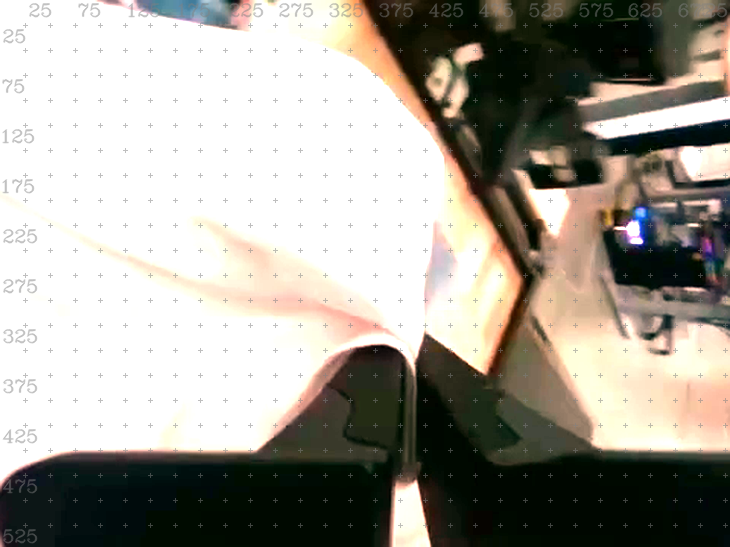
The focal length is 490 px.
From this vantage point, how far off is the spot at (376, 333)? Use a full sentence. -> From where the picture was taken, the spot at (376, 333) is about 3.9 inches away.
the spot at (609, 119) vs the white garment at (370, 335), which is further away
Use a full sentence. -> Out of the spot at (609, 119) and the white garment at (370, 335), the one further from the camera is the spot at (609, 119).
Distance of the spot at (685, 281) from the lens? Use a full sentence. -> In this image, the depth of the spot at (685, 281) is roughly 117.0 inches.
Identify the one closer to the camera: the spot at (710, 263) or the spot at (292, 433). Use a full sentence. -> Depth-wise, of the spot at (710, 263) and the spot at (292, 433), the nearer is the spot at (292, 433).
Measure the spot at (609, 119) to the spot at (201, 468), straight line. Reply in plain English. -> Straight-line distance, the spot at (609, 119) to the spot at (201, 468): 101.2 inches.
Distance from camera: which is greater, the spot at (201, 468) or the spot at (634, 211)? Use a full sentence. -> Of the spot at (201, 468) and the spot at (634, 211), the camera is farther from the spot at (634, 211).
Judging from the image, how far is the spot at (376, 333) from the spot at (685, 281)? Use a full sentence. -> The spot at (376, 333) and the spot at (685, 281) are 135.2 inches apart.
